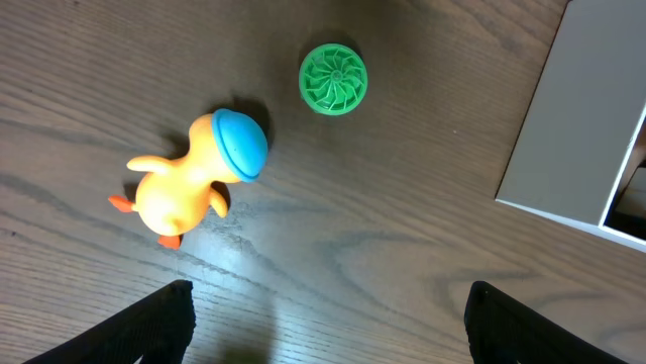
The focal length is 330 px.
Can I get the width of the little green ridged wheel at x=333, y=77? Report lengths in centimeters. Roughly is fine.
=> 5
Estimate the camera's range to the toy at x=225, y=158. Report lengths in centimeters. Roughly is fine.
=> 21
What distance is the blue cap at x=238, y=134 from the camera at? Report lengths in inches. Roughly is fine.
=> 9
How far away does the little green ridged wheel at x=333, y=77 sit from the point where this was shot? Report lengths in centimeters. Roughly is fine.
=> 24
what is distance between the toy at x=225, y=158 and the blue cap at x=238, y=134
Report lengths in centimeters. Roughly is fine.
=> 2
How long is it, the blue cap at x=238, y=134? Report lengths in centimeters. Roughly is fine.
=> 5
